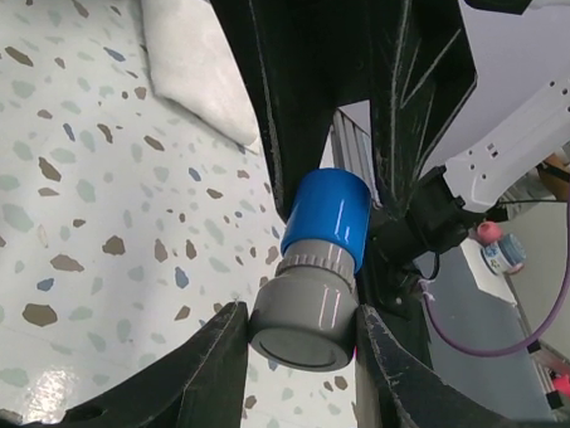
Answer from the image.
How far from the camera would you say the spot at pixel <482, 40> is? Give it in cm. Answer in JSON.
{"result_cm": 75.6}
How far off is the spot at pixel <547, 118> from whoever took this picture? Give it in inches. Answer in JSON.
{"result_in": 18.5}
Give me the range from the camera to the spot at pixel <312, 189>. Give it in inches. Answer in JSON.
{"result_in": 6.5}
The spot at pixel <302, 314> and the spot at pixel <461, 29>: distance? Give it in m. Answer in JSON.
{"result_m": 0.123}
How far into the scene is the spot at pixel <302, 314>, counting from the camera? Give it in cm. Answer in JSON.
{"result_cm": 13.3}
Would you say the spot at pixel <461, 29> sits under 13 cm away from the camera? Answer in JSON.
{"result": false}
